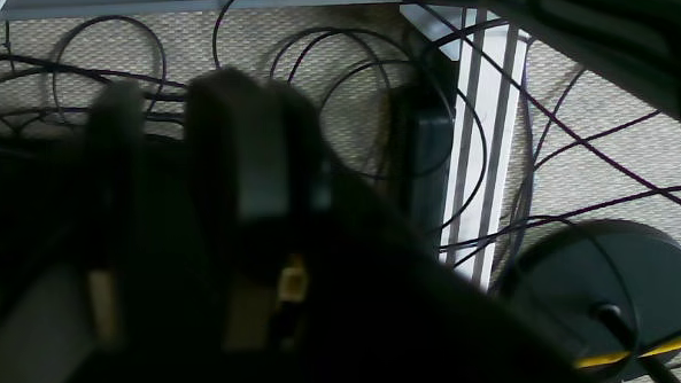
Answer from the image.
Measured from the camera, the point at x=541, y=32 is 44.4 centimeters away.
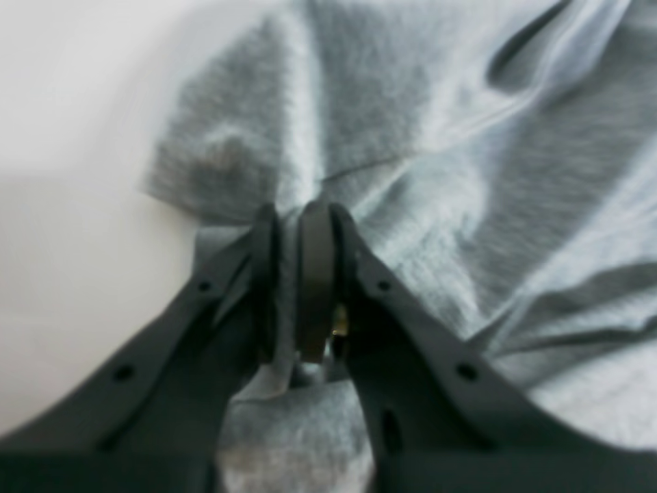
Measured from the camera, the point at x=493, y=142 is 13.3 centimeters away.
